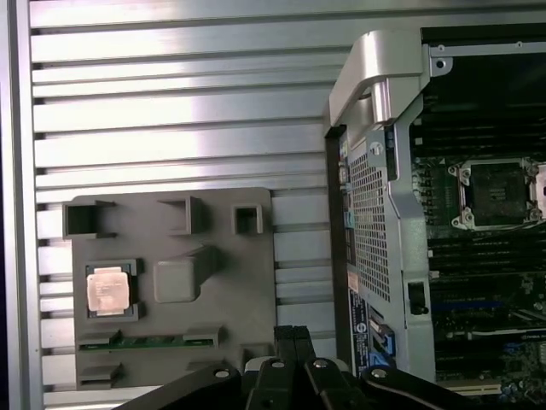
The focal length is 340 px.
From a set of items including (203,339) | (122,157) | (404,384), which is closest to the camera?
(404,384)

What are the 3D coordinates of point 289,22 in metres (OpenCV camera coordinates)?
(0.021, -0.212, 0.384)

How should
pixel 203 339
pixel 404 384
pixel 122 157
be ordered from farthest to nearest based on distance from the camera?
pixel 122 157 > pixel 203 339 > pixel 404 384

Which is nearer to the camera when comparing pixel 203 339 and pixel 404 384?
pixel 404 384

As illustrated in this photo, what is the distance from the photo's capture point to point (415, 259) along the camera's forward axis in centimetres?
20.6

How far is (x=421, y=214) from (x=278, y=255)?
194 mm

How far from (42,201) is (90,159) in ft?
0.233

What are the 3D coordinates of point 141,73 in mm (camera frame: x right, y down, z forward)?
(-147, -152, 380)

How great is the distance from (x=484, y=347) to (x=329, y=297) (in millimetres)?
166

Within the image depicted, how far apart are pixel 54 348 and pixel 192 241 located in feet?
0.640

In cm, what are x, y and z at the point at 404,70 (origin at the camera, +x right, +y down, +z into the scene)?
(8.3, -8.6, 20.9)

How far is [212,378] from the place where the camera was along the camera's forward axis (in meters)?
0.104

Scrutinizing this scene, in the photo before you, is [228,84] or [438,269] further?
[228,84]

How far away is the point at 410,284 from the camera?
20.6 centimetres

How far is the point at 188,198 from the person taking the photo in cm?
33.0

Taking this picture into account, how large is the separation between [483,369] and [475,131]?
25.0 centimetres

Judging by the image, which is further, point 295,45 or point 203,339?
point 295,45

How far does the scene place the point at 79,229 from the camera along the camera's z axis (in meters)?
0.346

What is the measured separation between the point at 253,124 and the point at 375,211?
0.614ft

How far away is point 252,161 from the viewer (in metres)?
0.378

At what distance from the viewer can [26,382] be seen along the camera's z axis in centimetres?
36.8

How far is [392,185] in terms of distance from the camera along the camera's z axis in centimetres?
22.2

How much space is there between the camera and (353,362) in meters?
0.354
